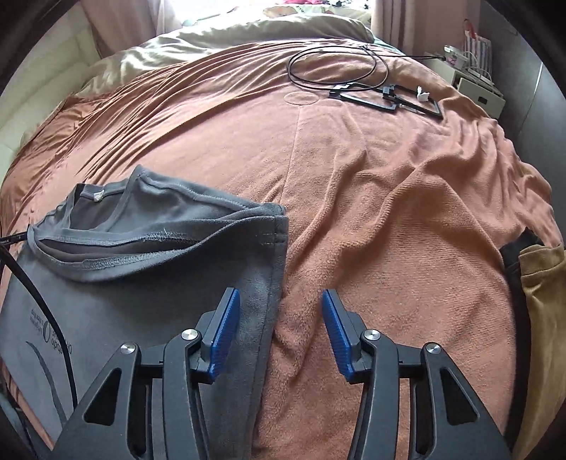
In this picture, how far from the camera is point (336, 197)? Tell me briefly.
The distance from the camera to point (336, 197) is 18.4 centimetres.

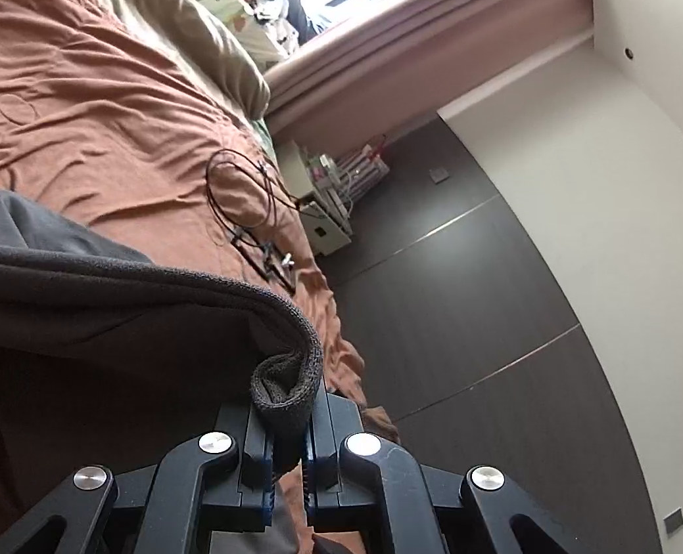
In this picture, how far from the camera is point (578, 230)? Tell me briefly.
The distance from the camera to point (578, 230) is 157.7 centimetres.

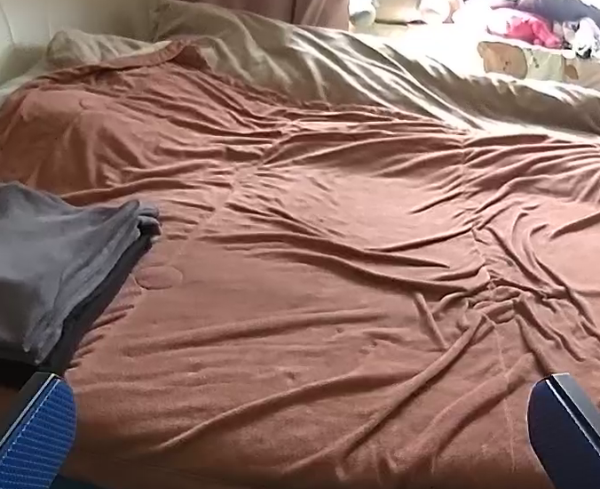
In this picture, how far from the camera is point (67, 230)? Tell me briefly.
The distance from the camera to point (67, 230) is 58.9 centimetres.

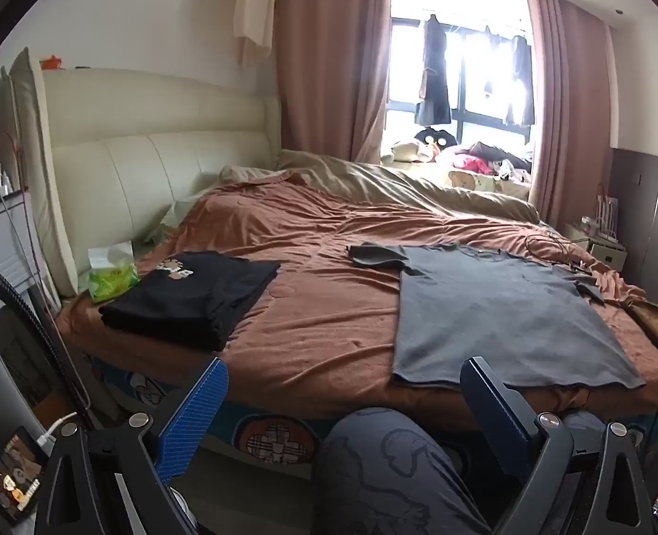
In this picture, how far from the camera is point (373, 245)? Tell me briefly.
The distance from the camera to point (373, 245) is 82.5 centimetres.

